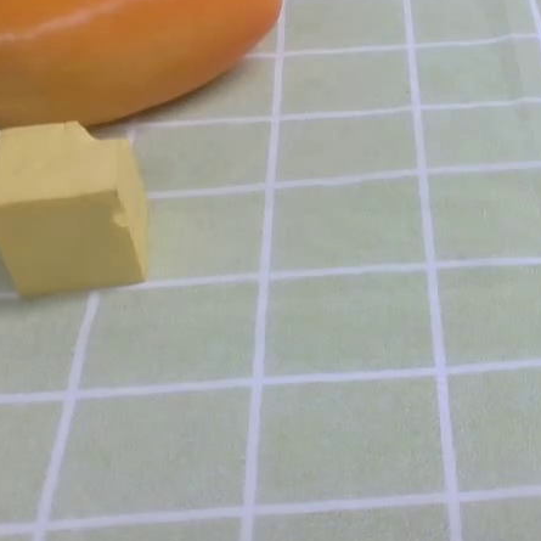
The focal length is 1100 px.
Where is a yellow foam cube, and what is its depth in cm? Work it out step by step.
Position in the image: (66, 202)
Endpoints: (55, 125), (75, 289)
Size in pixels = sqrt((75 - 55)^2 + (289 - 125)^2) = 165 px
True size: about 4.7 cm
Depth = focal length * true size / size in pixels = 1100 * 4.7 / 165 = 31.3 cm
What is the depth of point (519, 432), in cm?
27.4
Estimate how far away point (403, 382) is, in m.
0.287
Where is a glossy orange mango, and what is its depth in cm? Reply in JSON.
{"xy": [82, 32], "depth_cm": 34.8}
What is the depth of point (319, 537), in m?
0.253
